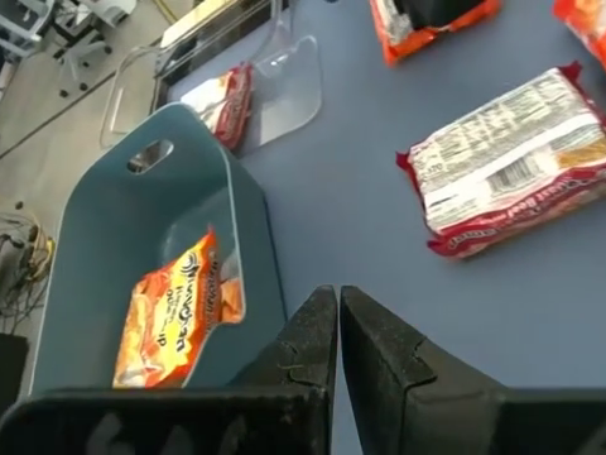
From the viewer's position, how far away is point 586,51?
299 mm

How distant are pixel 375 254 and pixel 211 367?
0.510 feet

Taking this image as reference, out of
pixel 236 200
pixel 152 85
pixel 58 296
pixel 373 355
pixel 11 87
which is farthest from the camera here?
pixel 11 87

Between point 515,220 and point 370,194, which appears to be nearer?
point 515,220

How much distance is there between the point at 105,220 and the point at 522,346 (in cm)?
42.0

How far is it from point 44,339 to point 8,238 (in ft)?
9.945

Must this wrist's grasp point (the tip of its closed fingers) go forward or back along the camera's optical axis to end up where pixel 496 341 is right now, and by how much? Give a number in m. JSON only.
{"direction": "forward", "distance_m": 0.146}

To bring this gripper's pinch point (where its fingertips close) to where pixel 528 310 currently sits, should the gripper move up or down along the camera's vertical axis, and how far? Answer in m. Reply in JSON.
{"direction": "down", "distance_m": 0.031}

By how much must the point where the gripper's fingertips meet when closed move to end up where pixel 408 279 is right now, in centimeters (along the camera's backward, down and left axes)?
(-19.5, 1.9, -6.9)

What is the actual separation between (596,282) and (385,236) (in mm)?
142

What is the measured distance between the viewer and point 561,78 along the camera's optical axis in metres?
0.268

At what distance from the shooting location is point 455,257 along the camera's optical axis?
27.8 centimetres

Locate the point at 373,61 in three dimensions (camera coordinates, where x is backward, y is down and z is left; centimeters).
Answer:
(-42.1, -17.1, -7.2)

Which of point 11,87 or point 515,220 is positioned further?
point 11,87

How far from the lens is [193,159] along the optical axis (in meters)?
0.423

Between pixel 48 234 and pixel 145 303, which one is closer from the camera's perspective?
pixel 145 303

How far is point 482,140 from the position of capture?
0.283 m

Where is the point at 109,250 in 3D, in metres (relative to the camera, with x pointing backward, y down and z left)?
(-0.453, 0.026, 0.217)

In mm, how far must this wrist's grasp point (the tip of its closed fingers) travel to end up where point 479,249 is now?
196

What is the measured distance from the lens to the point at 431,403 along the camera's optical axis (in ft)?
0.163

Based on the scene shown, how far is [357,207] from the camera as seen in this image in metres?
0.356

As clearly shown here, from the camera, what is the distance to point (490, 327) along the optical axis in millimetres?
261

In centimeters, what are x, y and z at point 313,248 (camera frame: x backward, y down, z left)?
(-36.5, 1.9, -0.9)

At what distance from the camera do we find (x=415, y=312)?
11.46 inches

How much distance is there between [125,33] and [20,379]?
269.9 centimetres

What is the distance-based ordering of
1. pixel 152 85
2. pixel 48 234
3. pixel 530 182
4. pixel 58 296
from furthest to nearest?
1. pixel 48 234
2. pixel 152 85
3. pixel 58 296
4. pixel 530 182

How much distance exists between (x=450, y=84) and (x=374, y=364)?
0.341 metres
